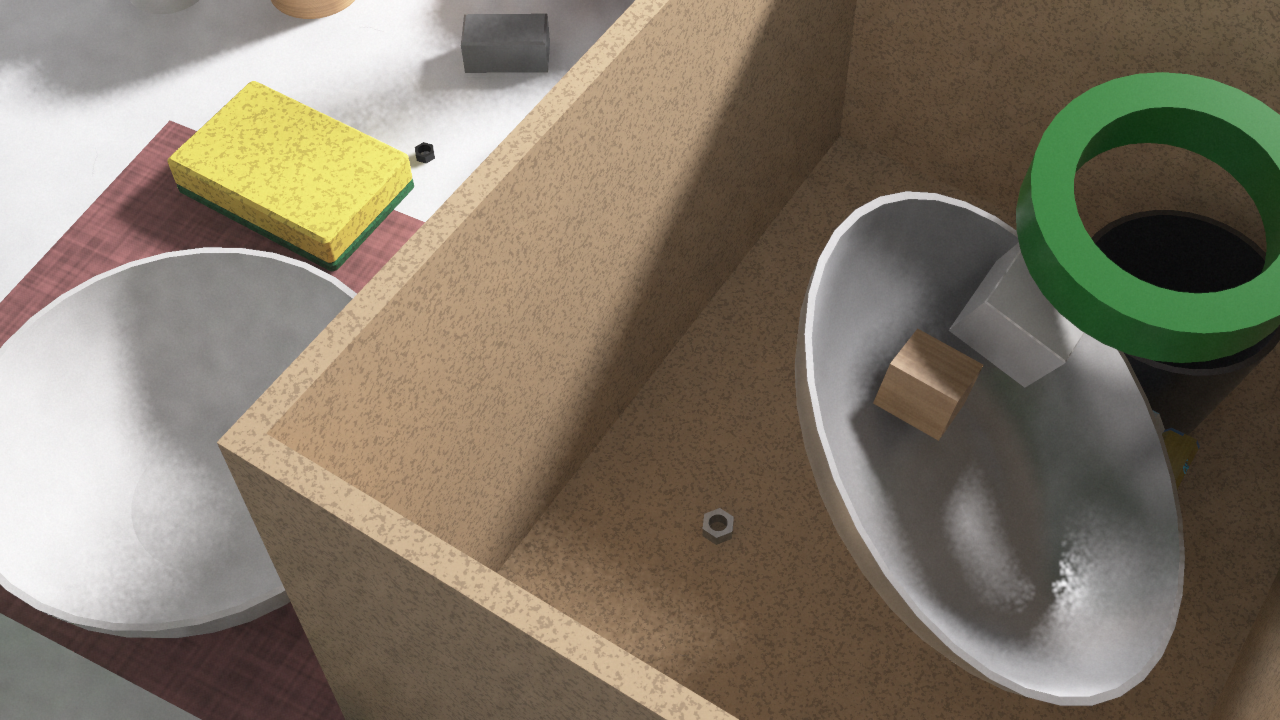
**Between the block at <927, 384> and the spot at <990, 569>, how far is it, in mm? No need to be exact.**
76mm

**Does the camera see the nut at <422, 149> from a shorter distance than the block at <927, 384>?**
no

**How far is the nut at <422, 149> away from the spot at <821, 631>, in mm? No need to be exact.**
335mm

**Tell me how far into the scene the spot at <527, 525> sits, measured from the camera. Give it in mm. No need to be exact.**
669mm

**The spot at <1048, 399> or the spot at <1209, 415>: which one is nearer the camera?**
the spot at <1048, 399>

